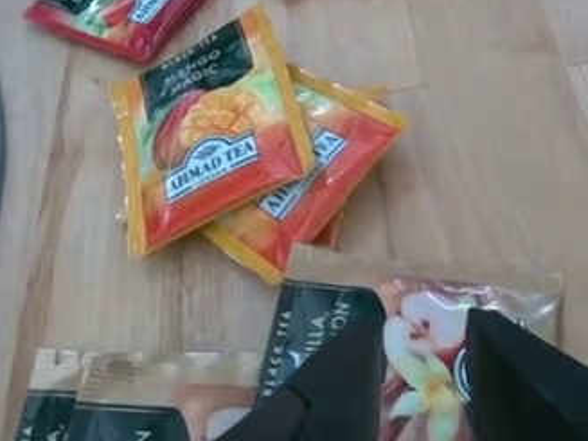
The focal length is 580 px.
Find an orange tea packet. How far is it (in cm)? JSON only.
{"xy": [355, 128], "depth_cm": 17.8}
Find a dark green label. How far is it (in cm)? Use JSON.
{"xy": [119, 432], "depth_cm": 15.6}
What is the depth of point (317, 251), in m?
0.165
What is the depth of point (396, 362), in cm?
14.5
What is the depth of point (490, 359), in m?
0.089
